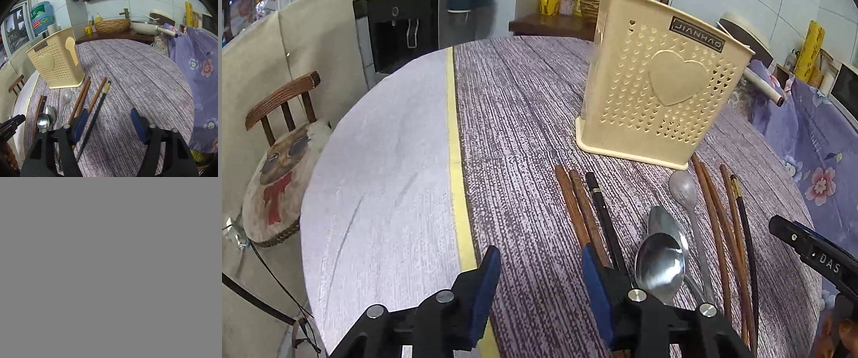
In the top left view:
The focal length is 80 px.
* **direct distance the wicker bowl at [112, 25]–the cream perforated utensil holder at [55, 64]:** 25.4 inches
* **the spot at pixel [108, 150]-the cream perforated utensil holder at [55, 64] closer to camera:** the spot at pixel [108, 150]
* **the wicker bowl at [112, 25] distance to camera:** 22.6 inches
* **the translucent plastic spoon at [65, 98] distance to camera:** 7.3 inches
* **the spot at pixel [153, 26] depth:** 17.7 inches
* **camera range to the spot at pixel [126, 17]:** 28.1 inches
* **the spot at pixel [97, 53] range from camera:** 14.1 inches
